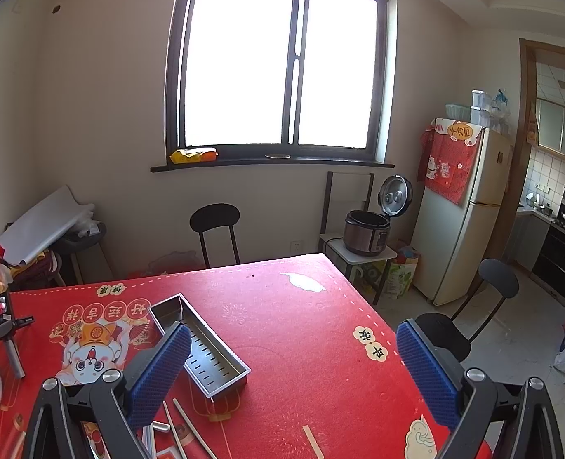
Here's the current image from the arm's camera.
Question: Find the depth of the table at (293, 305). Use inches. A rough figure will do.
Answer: 25 inches

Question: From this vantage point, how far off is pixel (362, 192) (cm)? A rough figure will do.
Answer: 173 centimeters

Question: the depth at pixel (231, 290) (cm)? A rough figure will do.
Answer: 68 centimeters

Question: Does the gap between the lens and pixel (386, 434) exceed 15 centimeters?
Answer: yes

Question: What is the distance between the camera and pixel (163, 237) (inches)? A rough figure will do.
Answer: 54 inches

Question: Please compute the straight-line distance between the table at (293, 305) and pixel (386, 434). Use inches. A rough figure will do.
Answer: 15 inches

